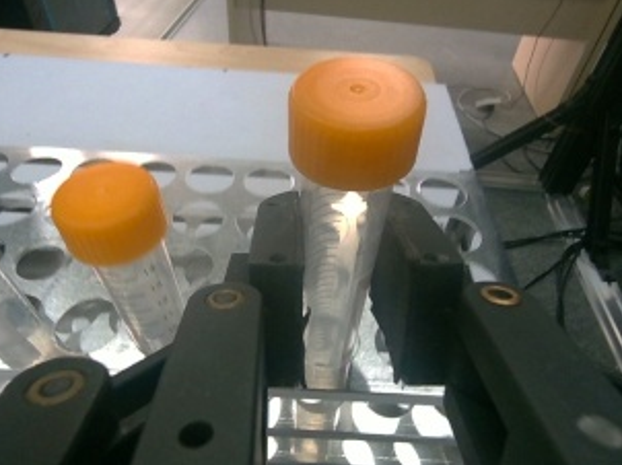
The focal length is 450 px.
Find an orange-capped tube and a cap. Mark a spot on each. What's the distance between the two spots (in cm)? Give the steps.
Orange-capped tube: at (357, 99), depth ≈ 6.1 cm
Cap: at (106, 204), depth ≈ 8.5 cm
Difference in the image plane ≈ 4.7 cm
Depth difference = 8.5 - 6.1 = 2.4 cm
Total distance = sqrt(difference in the image plane^2 + depth difference^2) = sqrt(4.7^2 + 2.4^2) = 5.3 cm
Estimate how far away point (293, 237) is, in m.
0.08
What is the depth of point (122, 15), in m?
2.25
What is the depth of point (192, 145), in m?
0.32
